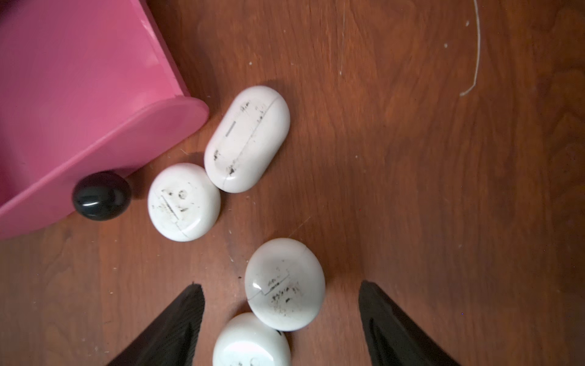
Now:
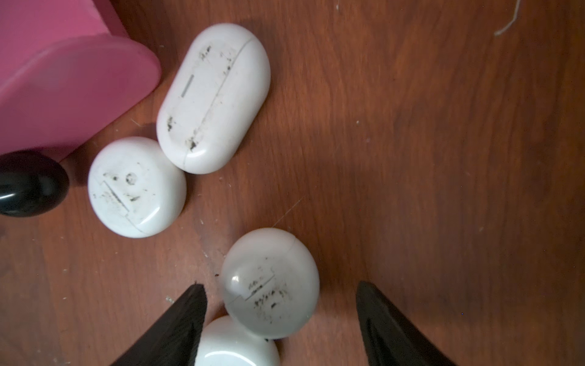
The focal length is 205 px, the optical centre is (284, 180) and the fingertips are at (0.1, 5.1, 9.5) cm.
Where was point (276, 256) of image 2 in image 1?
[291, 259]
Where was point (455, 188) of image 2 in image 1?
[436, 211]
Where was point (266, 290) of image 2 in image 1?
[282, 287]
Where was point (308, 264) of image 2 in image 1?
[316, 268]
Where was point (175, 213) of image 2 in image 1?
[211, 223]
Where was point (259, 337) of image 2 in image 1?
[274, 328]
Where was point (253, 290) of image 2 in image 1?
[271, 287]
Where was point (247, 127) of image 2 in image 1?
[271, 159]
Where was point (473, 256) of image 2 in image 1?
[454, 269]
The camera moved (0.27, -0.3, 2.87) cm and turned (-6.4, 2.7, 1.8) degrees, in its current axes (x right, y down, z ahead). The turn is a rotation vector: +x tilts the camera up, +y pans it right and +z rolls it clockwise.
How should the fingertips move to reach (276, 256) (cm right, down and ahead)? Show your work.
In image 1: (291, 259)
Lens distortion: small, but non-square pixels can throw off triangulation
Estimated depth ≈ 9.0 cm
Right of the camera ≈ -0.4 cm
Down from the camera ≈ 3.1 cm
From the fingertips = (right, down, depth) − fingertips = (-0.4, 3.1, 9.0) − (0.1, 5.1, 9.5) = (-0.5, -2.0, -0.5) cm
Between the fingers? no
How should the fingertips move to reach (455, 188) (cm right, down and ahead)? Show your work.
In image 1: (436, 211)
Lens distortion: small
Corrected for the turn = (436, 211) rotated by (6.4, -2.7, -1.8) degrees = (421, 183)
Disparity in x = 421 − 455 = -34 px
Pixels from centre = 421 − 284 = 137 px
Depth = (focal length × move right − pixels from centre × move ahead) / disparity = (205 × 0.27 − 137 × 2.87) / (-34) = (55.35 − 393.19) / (-34) = -337.84 / (-34) = 9.9 cm
Right of the camera = (x − centre x) × depth / focal length = (455 − 284) × 9.9 / 205 = 8.3 cm
Down from the camera = (y − centre y) × depth / focal length = (188 − 180) × 9.9 / 205 = 0.4 cm
From the fingertips = (right, down, depth) − fingertips = (8.3, 0.4, 9.9) − (0.1, 5.1, 9.5) = (8.2, -4.7, 0.4) cm
Between the fingers? no
